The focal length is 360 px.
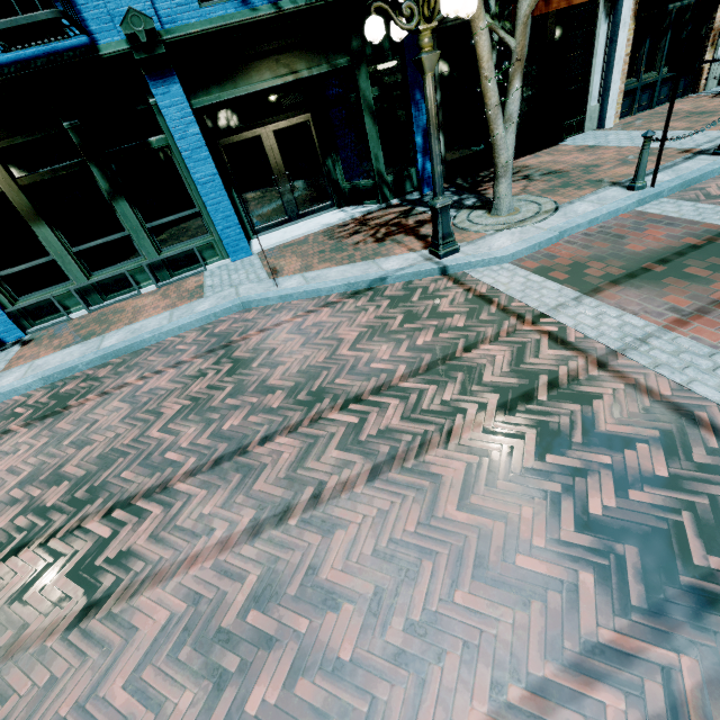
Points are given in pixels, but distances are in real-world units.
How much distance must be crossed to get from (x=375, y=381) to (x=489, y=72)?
5003 millimetres

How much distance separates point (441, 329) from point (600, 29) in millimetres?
10347

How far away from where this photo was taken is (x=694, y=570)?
6.91ft

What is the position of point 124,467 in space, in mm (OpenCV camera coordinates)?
(-2571, 1172, 3928)

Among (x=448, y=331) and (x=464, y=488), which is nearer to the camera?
(x=464, y=488)

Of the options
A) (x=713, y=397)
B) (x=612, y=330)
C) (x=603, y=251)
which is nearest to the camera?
(x=713, y=397)

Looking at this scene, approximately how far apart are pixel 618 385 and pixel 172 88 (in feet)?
27.3

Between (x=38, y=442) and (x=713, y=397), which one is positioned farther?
(x=38, y=442)

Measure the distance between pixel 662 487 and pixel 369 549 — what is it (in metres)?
2.09

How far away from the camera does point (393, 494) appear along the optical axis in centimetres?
293

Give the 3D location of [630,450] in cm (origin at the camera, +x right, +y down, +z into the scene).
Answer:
(208, 69, 276)

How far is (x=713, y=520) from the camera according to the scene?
89.8 inches

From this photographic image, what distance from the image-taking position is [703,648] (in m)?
1.85

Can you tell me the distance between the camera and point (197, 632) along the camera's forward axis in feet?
8.07

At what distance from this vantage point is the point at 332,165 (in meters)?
9.02

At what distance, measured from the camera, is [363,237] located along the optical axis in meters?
7.62

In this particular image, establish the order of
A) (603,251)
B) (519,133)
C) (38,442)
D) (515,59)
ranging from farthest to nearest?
(519,133) → (515,59) → (603,251) → (38,442)

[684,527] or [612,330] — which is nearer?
[684,527]

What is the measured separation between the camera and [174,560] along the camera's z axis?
2920 millimetres

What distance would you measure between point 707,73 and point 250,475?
51.7 ft

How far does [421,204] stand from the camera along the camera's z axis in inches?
334

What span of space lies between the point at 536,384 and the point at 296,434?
2.44 m

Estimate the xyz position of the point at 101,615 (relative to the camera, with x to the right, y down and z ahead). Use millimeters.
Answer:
(-1937, 1920, 2701)
